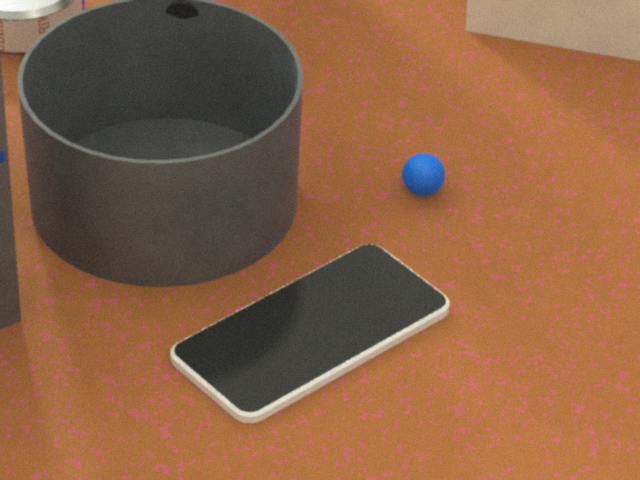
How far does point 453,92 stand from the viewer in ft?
5.38

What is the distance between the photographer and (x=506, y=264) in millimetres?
1506

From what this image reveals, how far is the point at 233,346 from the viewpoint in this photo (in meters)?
1.43

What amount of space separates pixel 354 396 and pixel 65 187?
0.21 meters

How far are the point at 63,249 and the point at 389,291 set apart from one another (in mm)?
197

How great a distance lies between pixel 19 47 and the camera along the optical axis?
1655mm

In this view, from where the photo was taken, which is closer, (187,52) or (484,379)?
(484,379)

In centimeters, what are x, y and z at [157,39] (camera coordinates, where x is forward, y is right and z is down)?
(156.8, -10.2, -12.6)

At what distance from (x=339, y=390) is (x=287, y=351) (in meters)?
0.04

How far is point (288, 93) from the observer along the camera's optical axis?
1529 mm

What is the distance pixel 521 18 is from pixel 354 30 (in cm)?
11.3

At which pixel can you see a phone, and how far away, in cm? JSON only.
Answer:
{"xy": [308, 332], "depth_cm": 144.3}

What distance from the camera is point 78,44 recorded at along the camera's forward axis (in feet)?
5.07

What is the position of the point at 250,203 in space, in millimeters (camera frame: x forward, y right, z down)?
(1468, -41, -21)

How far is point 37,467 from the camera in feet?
4.48

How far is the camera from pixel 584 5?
1656 millimetres

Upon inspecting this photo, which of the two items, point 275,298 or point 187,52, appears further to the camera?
point 187,52

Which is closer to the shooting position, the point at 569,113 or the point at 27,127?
the point at 27,127
